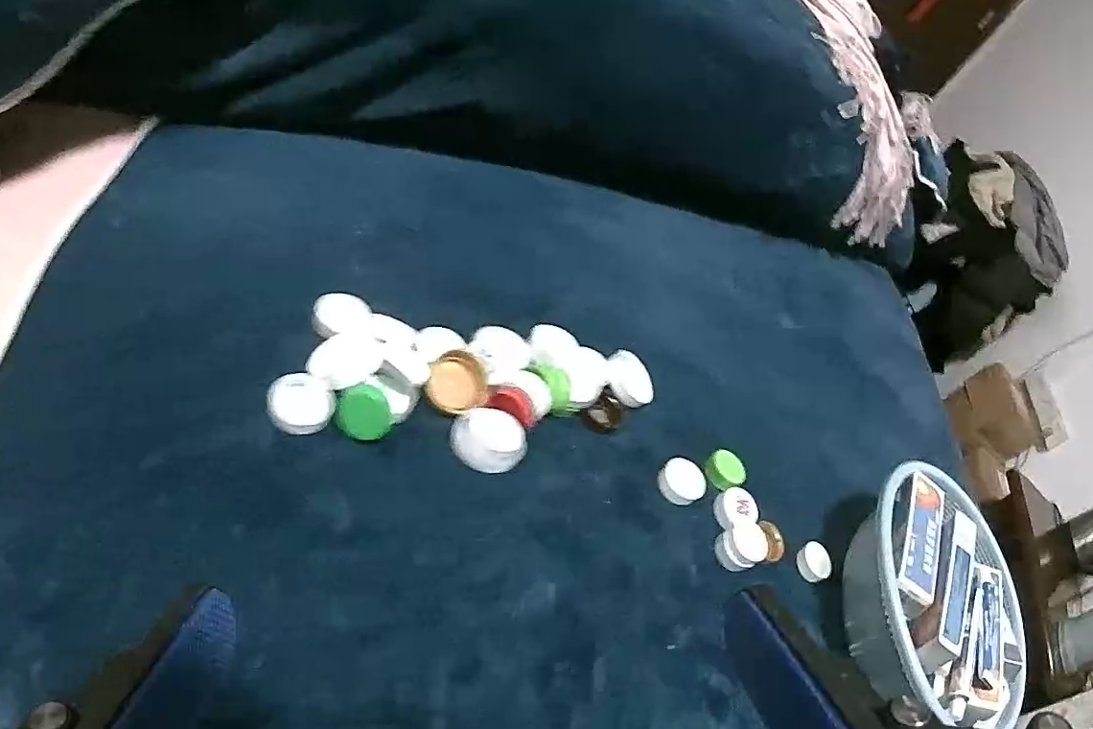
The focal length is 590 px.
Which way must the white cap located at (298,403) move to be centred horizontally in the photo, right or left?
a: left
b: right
b: right

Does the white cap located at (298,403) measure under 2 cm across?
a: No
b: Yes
a: No

